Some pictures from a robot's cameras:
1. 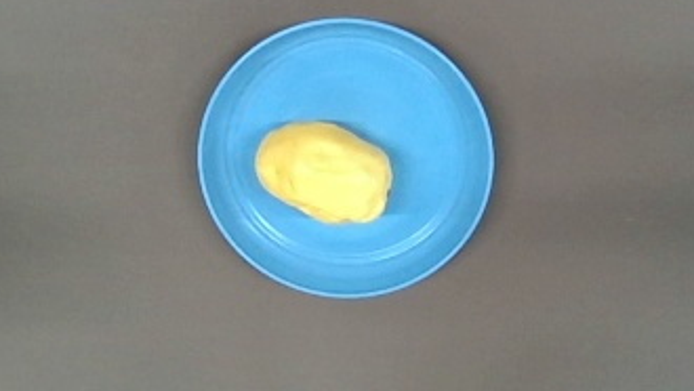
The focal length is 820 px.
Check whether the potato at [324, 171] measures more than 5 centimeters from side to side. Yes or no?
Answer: Yes
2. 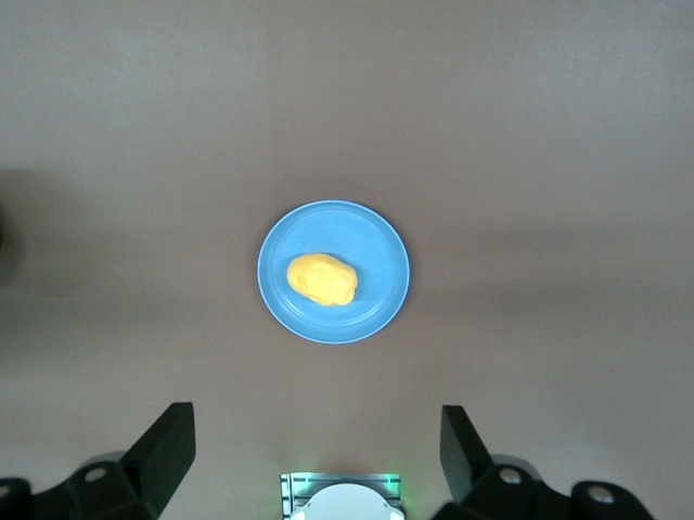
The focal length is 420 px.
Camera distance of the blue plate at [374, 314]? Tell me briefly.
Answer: About 57.0 centimeters from the camera.
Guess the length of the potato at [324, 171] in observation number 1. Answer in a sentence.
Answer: My estimate is 8.9 centimeters.
